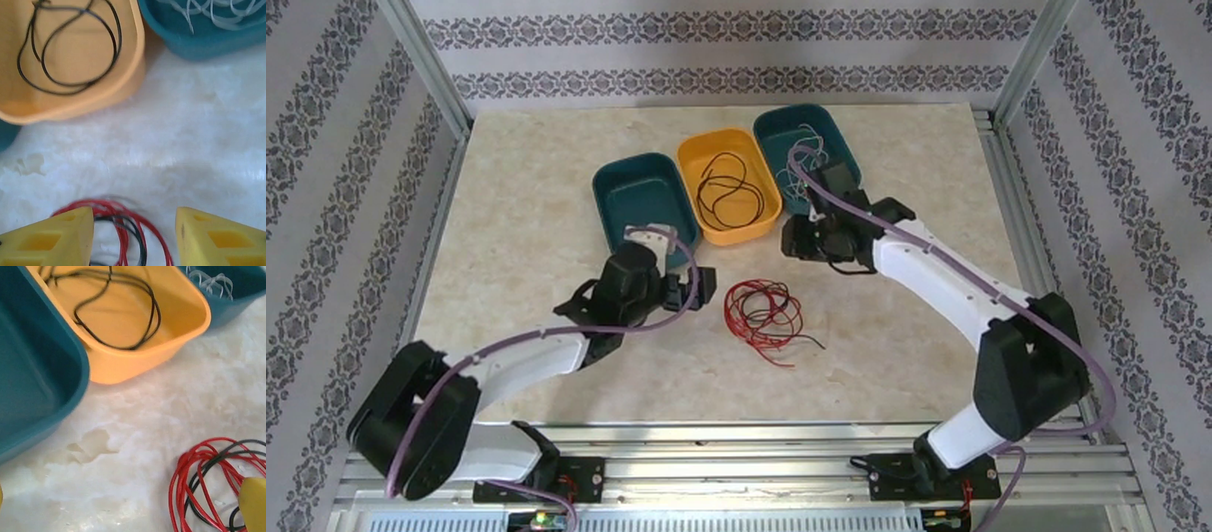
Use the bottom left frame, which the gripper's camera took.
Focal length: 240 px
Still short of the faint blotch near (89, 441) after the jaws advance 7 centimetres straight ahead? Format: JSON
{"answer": true}

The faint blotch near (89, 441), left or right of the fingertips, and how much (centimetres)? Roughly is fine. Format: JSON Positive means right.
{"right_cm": -3}

